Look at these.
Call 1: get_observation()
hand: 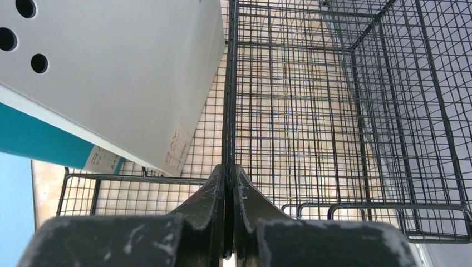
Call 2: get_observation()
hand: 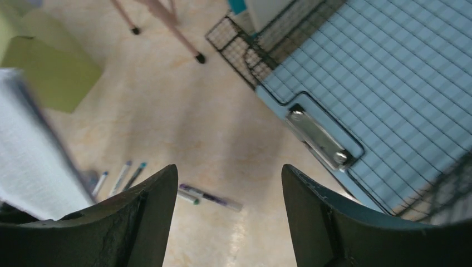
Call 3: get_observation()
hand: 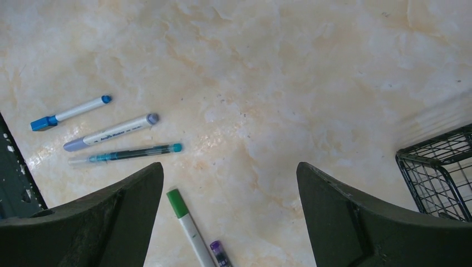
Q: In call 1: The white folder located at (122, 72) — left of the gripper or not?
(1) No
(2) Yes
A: 2
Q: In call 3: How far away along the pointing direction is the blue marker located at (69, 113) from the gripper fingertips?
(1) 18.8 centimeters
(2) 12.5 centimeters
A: 2
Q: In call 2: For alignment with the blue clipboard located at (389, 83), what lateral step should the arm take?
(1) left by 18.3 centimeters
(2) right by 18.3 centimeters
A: 2
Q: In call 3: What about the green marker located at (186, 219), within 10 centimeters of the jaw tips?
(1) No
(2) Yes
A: 1
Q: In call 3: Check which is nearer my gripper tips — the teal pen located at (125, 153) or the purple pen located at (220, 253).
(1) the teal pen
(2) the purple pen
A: 2
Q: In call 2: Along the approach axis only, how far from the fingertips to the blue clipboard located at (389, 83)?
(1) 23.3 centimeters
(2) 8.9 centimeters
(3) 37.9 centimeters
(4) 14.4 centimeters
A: 4
